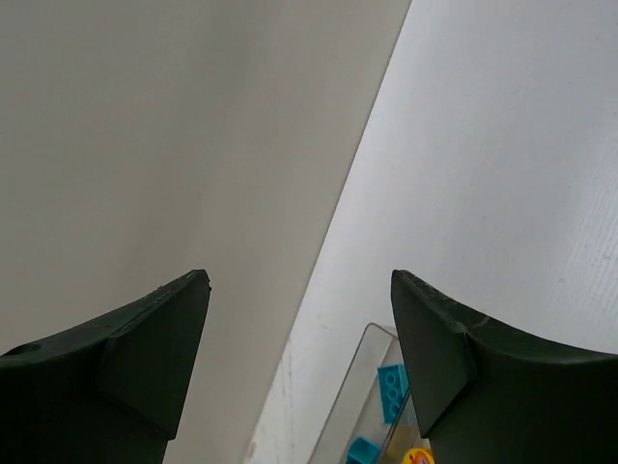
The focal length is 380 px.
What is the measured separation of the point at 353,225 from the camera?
57.3 centimetres

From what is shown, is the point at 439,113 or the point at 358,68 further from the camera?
the point at 358,68

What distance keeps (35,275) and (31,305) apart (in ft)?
0.109

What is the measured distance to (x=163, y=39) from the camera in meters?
0.405

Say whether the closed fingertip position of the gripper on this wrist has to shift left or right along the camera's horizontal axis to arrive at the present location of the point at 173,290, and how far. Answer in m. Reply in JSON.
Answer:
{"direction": "left", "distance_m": 0.038}

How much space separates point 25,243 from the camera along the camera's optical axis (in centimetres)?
37.1

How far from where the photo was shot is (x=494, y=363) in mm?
65

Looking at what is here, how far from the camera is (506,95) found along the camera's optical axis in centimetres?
45.5

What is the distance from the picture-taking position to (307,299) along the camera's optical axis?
60.0cm

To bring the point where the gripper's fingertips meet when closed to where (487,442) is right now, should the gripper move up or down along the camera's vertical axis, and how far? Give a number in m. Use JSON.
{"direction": "down", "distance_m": 0.024}

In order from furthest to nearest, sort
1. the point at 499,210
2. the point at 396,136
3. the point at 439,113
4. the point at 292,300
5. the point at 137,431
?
the point at 292,300 > the point at 396,136 > the point at 439,113 > the point at 499,210 > the point at 137,431

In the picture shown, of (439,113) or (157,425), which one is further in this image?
(439,113)

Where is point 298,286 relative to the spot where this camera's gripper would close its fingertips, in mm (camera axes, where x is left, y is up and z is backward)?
(14, -61, -449)

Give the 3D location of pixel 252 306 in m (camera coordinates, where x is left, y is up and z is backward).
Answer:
(0.087, -0.102, -0.555)

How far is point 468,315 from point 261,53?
46.7cm

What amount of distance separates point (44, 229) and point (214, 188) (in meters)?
0.186

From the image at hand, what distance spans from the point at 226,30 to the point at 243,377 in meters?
0.475

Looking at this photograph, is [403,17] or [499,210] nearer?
[499,210]

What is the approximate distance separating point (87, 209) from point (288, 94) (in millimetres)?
287

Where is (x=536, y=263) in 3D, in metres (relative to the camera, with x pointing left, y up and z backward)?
(-0.229, -0.027, -0.383)

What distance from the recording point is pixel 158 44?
40.3 centimetres

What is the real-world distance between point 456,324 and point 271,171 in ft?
1.501

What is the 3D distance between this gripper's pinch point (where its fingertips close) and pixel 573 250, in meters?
0.336

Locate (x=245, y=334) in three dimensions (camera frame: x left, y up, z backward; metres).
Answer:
(0.098, -0.144, -0.558)

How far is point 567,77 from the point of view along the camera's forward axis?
1.344 ft

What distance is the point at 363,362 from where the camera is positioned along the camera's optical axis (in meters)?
0.454

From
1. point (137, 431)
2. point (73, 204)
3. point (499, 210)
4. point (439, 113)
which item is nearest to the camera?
point (137, 431)
